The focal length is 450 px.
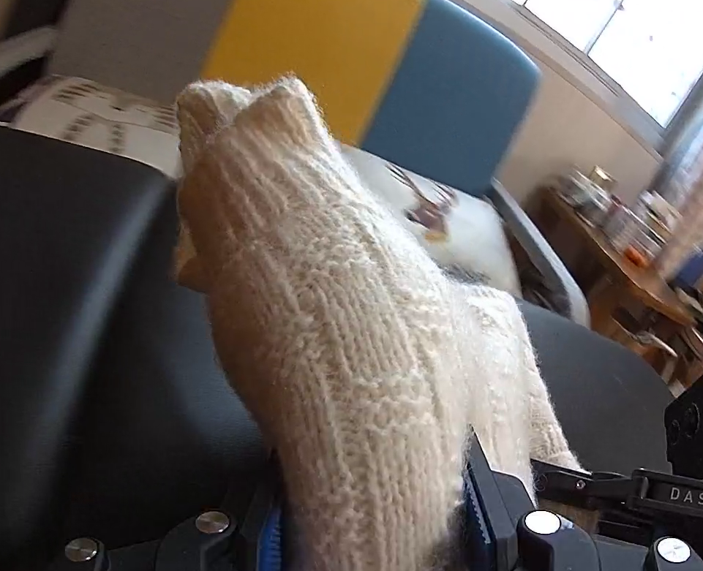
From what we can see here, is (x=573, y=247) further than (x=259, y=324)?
Yes

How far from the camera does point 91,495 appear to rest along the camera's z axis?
19.4 cm

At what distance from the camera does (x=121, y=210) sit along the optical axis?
375 millimetres

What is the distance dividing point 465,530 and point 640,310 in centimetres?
158.0

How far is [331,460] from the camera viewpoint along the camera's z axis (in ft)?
0.29

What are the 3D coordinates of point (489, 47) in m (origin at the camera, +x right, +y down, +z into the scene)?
(0.325, -0.585, 0.954)

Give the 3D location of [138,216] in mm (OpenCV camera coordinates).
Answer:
(-196, -65, 381)

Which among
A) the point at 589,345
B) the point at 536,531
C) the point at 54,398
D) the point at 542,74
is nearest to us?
the point at 536,531

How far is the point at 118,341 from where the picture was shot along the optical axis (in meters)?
0.28

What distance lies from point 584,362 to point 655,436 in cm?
16.1

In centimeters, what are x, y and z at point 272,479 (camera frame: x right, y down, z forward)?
(-1.8, 4.3, 9.4)

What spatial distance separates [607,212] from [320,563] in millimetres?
1543

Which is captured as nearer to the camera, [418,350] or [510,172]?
[418,350]

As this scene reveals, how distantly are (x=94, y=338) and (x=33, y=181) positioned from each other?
0.21m

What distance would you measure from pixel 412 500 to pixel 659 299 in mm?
1391

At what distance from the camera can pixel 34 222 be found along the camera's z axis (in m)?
0.31

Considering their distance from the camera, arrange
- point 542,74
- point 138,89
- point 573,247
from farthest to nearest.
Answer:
point 573,247
point 542,74
point 138,89

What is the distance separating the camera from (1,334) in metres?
0.22

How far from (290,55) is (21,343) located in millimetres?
843

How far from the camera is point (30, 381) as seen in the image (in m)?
0.21

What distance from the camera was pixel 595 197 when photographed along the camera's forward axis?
1.33m

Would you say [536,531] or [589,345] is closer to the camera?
[536,531]

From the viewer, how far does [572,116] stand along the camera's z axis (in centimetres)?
133.1
